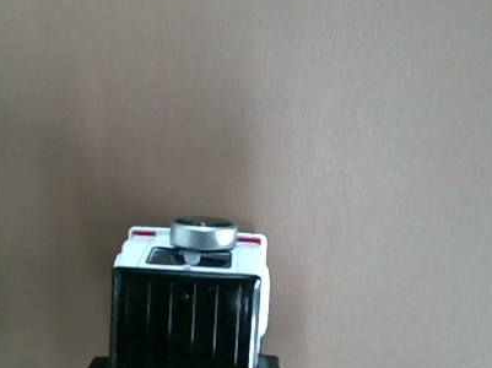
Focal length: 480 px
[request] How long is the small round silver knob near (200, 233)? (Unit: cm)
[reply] 2.0 cm
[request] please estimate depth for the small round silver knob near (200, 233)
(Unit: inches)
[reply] 5.6 in
